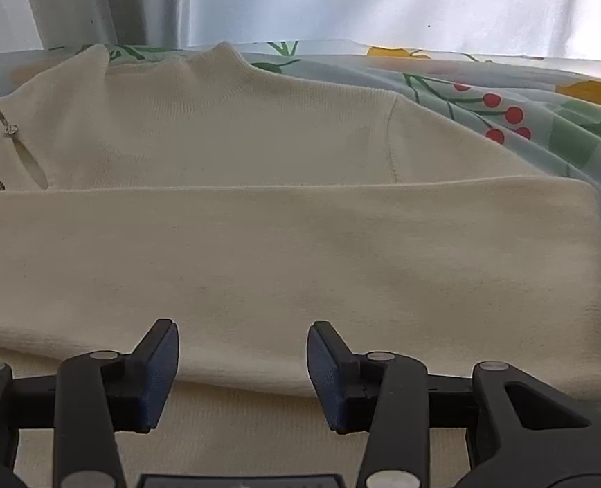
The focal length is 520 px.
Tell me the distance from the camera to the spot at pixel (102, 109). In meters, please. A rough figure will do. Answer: about 0.30 m
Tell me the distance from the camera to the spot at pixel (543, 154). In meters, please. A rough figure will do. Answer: about 0.28 m
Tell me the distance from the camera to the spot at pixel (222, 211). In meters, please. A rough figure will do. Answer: about 0.24 m
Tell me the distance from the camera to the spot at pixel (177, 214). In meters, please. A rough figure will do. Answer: about 0.24 m
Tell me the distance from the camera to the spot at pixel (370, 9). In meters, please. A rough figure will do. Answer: about 0.40 m
